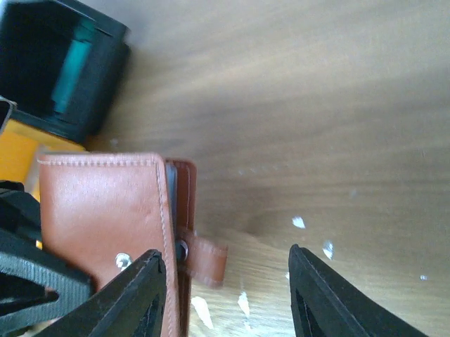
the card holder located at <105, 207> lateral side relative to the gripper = left
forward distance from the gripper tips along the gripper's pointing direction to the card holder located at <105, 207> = 0.03 metres
